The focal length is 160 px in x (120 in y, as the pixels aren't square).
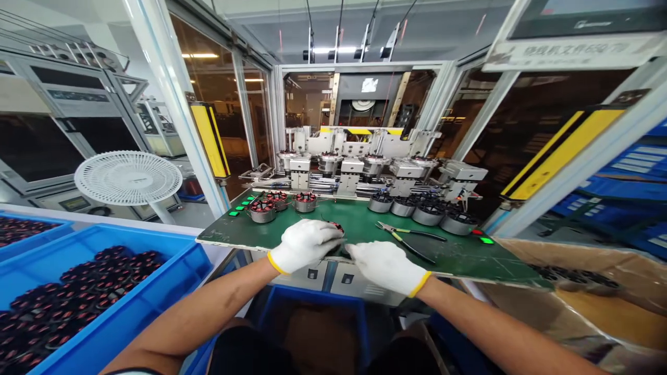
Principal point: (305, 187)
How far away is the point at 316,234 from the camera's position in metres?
0.273

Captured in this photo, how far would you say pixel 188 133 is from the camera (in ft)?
1.406

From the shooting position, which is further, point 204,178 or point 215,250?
point 215,250

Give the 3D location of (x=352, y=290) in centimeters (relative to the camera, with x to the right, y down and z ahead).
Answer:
(22.7, 66.4, 79.3)

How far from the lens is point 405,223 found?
48.8 centimetres

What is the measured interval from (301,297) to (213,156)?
955 millimetres

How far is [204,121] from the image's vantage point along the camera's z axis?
1.338ft

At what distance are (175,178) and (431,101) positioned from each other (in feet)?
4.529

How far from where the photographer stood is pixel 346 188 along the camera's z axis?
1.719 feet

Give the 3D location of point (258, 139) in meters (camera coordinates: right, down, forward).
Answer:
(-0.945, -1.245, 3.240)

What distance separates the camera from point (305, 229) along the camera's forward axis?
285 mm

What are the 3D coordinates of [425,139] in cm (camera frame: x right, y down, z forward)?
(43.9, -23.4, 59.8)

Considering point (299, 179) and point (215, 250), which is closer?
point (299, 179)

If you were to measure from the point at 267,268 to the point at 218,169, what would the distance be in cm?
39.3

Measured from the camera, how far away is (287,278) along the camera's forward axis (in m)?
0.859

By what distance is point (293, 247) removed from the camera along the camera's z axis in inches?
10.68

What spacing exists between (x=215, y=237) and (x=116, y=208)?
1693 millimetres

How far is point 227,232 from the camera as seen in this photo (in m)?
0.413

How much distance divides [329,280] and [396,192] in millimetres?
684

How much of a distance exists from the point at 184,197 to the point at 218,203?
6.406 ft
